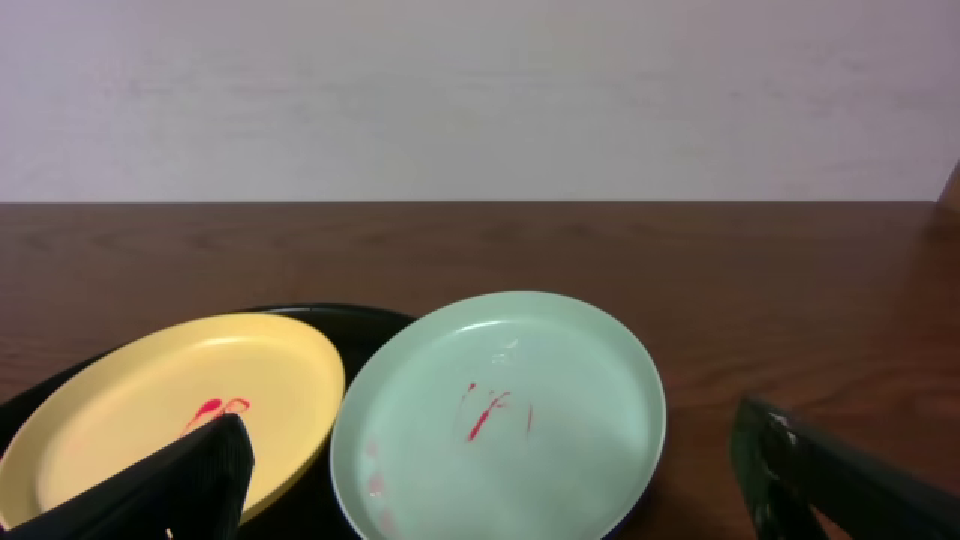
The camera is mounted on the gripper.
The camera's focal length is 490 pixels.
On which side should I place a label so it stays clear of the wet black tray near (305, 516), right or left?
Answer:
Right.
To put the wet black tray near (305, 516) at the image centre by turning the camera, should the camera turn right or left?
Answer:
Left.
